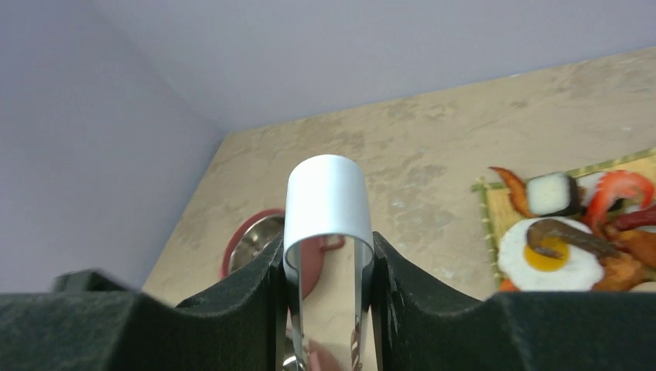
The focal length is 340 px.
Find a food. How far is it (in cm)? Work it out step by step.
Position in the image: (552, 188)
Opposite edges: (550, 174), (555, 215)
Size in the image = √((555 − 550)² + (215 − 174)²) = 41 px
Actual size ≈ 4.3 cm
Distance from the camera = focal length × actual size ÷ size in the image = 340 × 4.3 ÷ 41 = 35.7 cm
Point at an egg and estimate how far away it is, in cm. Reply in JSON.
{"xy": [538, 273], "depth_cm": 32.2}
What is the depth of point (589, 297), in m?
0.03
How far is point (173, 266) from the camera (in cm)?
68.8
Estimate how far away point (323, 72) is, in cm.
65.5
